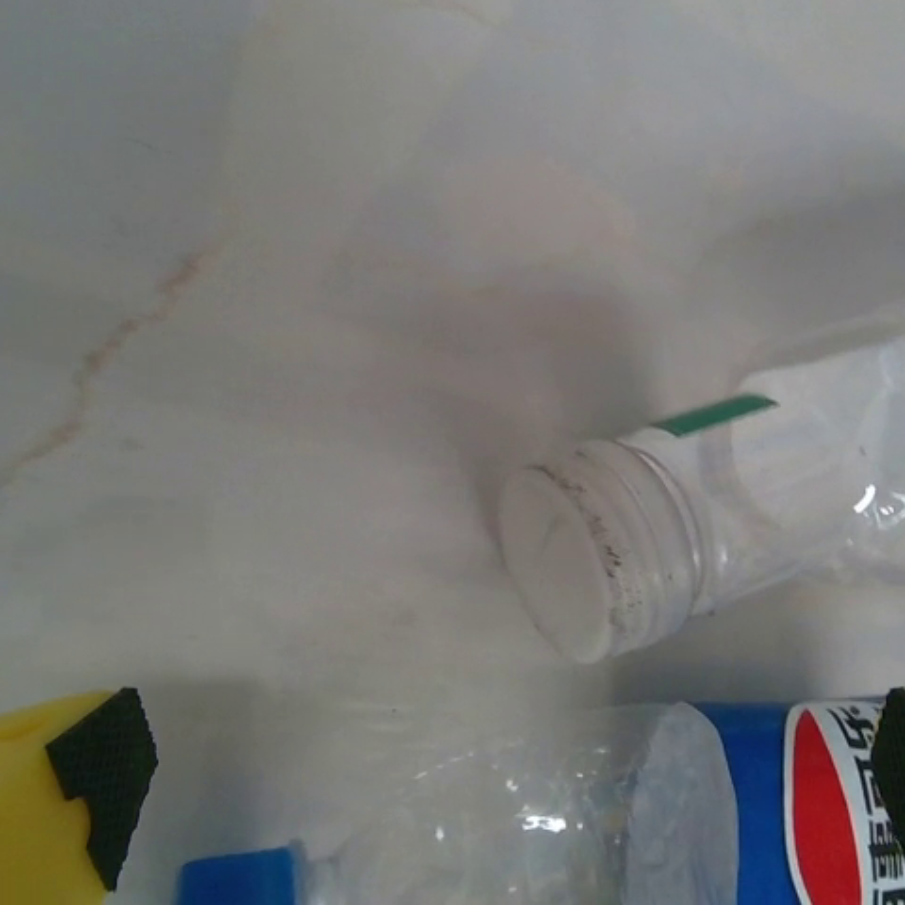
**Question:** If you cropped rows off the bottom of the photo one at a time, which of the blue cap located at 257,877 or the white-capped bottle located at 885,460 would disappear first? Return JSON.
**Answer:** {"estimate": "the blue cap"}

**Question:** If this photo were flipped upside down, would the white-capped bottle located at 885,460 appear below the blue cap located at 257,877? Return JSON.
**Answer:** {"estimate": "yes"}

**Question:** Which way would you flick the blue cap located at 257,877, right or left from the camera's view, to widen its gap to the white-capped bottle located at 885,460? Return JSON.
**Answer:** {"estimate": "left"}

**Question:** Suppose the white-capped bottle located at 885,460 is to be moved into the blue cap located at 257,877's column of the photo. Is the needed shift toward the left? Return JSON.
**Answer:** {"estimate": "yes"}

